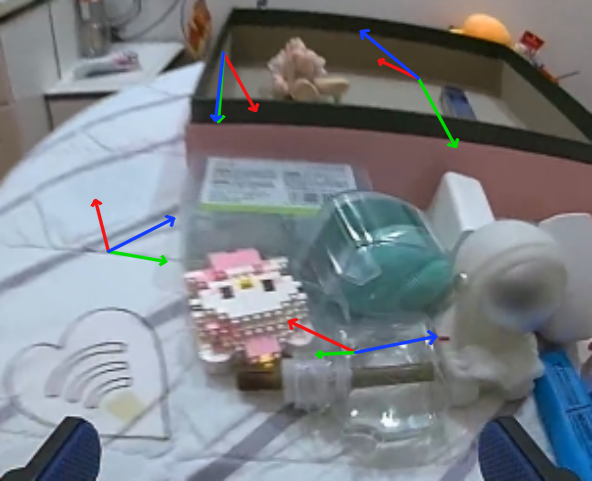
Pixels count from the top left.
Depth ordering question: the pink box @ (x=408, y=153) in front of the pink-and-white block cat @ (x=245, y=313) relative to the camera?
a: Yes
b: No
b
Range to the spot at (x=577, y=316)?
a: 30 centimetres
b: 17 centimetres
b
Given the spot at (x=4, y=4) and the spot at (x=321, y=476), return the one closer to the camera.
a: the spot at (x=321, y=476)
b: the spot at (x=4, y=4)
a
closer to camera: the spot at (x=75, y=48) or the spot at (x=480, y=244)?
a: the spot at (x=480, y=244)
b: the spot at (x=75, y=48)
a
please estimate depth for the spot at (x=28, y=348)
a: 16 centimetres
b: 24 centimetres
a
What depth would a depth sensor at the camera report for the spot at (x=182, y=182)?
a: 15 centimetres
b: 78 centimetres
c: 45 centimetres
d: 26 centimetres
d
